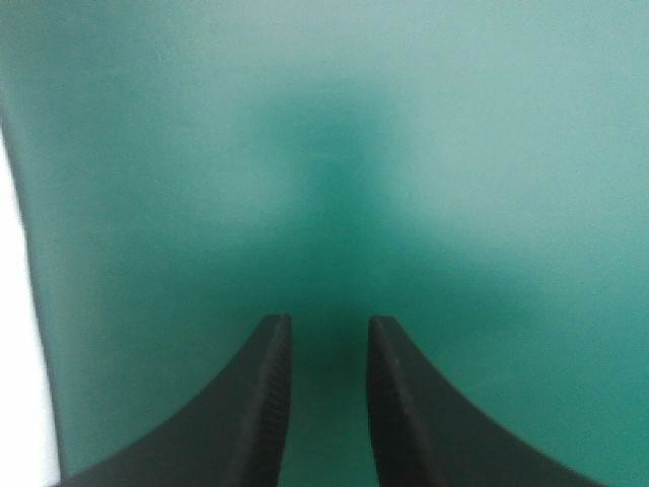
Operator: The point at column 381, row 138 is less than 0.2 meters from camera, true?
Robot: Yes
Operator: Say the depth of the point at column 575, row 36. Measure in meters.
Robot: ~0.120 meters
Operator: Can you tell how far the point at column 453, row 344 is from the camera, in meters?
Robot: ~0.136 meters
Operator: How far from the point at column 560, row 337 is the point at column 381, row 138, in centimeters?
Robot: ~7.1 centimeters
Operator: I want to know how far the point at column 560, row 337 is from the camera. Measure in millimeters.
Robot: ~134 millimeters
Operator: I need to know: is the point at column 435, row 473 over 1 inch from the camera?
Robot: Yes
